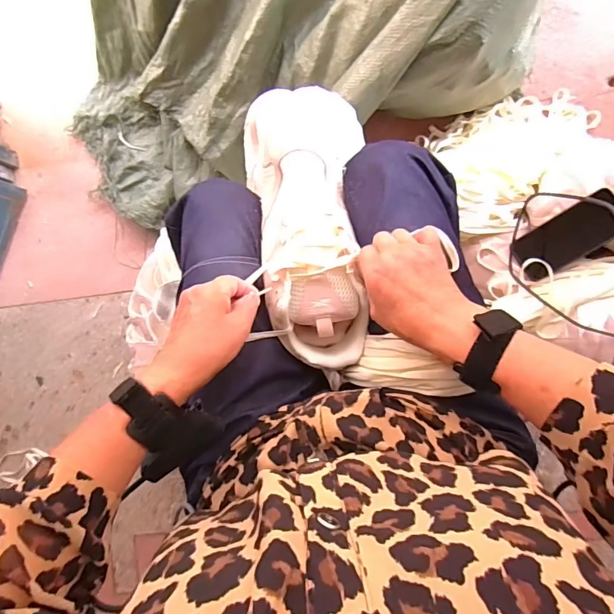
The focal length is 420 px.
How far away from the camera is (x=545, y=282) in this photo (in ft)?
2.310

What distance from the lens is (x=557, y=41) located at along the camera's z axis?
84.4 centimetres

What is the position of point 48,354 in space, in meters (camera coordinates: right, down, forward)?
(-0.602, 0.111, 0.966)

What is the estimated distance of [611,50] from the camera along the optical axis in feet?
2.737

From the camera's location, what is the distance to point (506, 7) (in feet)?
1.863

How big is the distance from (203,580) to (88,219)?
0.955 m

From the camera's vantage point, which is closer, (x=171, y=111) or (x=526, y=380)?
(x=526, y=380)

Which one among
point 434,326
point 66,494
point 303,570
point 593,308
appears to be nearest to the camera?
point 303,570

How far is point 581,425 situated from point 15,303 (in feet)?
3.650

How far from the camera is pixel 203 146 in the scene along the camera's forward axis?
805 millimetres

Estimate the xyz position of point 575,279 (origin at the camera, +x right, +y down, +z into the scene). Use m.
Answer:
(0.445, -0.046, 0.695)

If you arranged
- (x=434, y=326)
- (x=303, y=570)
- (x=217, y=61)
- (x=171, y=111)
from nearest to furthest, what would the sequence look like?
(x=303, y=570) < (x=434, y=326) < (x=217, y=61) < (x=171, y=111)

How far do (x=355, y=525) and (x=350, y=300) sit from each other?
0.237 metres

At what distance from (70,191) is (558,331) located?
1.059 m

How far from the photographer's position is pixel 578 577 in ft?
0.580

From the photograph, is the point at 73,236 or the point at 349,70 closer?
the point at 349,70

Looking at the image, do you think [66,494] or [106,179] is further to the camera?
[106,179]

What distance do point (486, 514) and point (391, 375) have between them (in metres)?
0.207

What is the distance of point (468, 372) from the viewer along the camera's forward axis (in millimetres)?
315

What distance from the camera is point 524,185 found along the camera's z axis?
0.706 metres

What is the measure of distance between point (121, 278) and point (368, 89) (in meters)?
0.664

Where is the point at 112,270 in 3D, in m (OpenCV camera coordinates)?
(-0.445, -0.083, 0.946)

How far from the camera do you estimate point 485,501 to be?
8.81 inches
